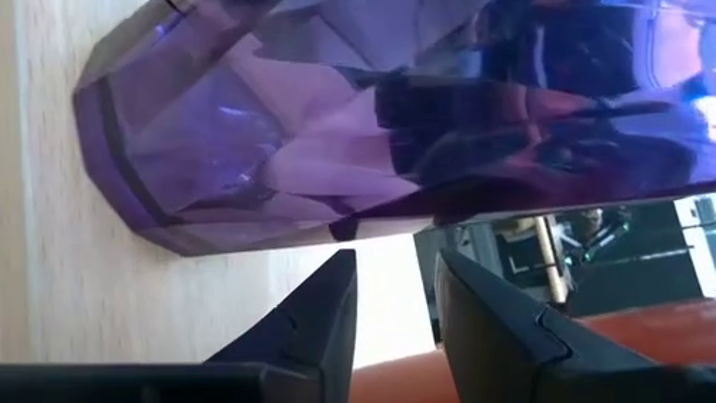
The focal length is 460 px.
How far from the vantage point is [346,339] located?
7.9 centimetres

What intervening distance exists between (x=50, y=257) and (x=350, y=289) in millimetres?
60

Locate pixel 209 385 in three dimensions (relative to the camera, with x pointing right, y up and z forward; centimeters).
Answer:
(-1.1, -1.4, 3.5)

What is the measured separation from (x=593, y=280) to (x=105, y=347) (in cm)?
195.0

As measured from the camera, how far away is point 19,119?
3.59 inches

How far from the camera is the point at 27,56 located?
3.71 inches

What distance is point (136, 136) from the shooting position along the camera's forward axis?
0.311 feet

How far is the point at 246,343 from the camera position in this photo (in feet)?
0.21

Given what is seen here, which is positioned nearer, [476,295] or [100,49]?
[476,295]

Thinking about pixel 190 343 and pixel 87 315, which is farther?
pixel 190 343

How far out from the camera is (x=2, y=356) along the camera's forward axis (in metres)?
0.09

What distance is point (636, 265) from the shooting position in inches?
68.07

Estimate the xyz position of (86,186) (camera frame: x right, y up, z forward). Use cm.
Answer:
(-5.9, 0.3, 10.1)

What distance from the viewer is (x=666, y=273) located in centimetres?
167.5

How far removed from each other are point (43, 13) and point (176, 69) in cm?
3.8

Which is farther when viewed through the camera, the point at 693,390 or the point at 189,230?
the point at 189,230

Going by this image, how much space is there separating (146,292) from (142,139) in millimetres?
38

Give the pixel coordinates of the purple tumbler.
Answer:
[378,70]
